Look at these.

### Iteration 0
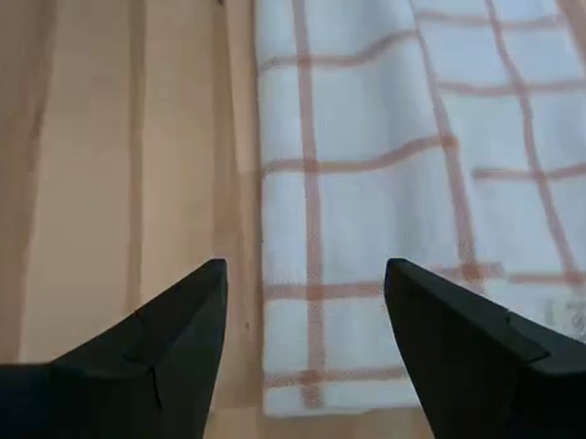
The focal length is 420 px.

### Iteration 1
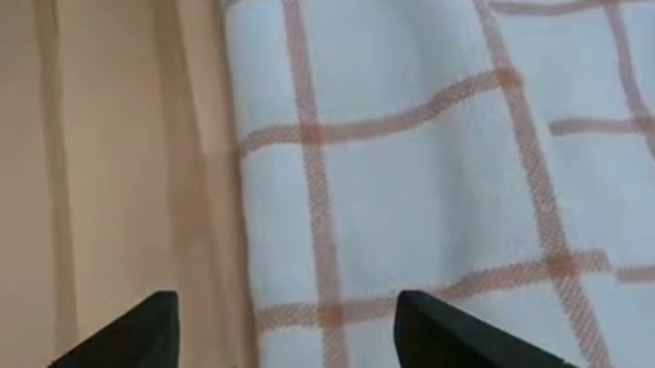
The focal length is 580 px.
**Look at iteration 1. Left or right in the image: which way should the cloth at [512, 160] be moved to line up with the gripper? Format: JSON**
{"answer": "left"}

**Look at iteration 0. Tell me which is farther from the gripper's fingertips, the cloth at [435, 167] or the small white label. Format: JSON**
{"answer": "small white label"}

